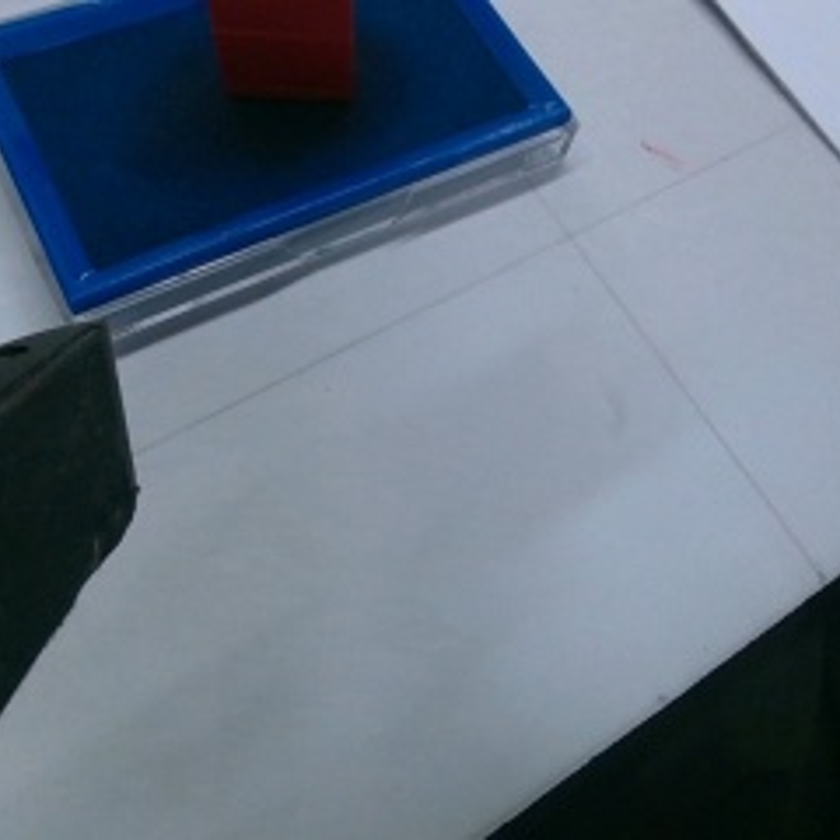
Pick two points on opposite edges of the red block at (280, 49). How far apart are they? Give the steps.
Physical size ≈ 3.2 cm
Opposite edges: (218, 49), (355, 49)
Size in pixels = 355 - 218 = 137 px
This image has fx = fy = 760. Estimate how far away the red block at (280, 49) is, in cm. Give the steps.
Distance from the camera = focal length · physical size / size in pixels = 760 · 3.2 / 137 = 17.8 cm
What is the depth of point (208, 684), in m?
0.15
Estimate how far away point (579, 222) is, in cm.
20.5
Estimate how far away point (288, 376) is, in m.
0.18
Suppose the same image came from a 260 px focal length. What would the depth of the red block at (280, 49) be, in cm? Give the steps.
Distance from the camera = focal length · physical size / size in pixels = 260 · 3.2 / 137 = 6.1 cm
